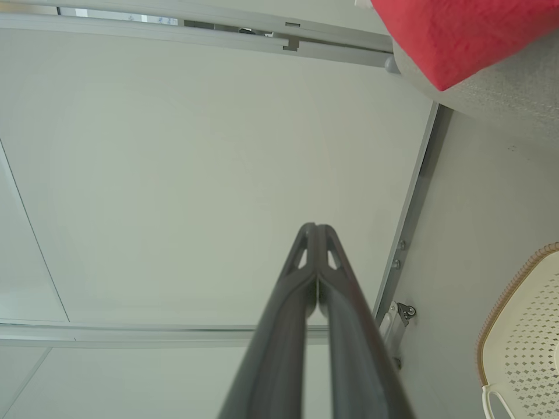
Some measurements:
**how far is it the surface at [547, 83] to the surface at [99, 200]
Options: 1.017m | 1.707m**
1.017m

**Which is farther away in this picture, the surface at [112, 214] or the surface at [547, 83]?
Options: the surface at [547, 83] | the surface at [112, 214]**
the surface at [112, 214]

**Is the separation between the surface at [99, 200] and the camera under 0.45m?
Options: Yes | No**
No

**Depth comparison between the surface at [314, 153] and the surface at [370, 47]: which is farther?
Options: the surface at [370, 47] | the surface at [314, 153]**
the surface at [314, 153]

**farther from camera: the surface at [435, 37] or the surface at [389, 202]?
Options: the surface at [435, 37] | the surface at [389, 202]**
the surface at [389, 202]

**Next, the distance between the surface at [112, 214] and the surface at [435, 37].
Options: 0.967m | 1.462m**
0.967m

